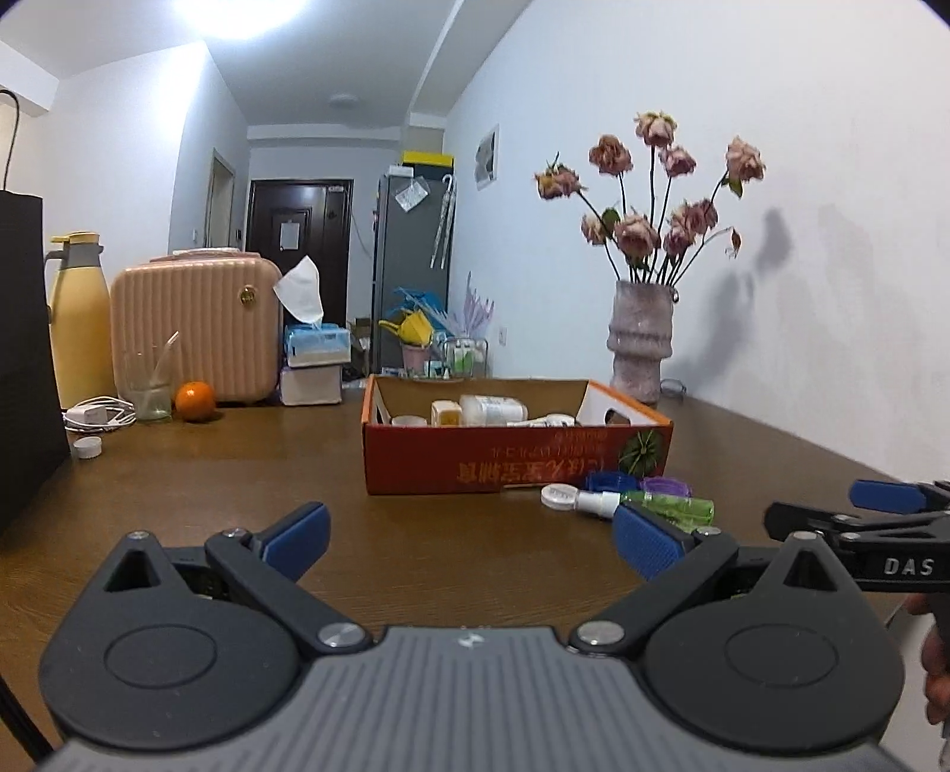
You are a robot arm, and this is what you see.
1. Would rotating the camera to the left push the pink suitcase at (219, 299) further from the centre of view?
no
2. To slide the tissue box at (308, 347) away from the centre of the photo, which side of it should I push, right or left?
right
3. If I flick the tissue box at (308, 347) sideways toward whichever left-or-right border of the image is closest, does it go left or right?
left
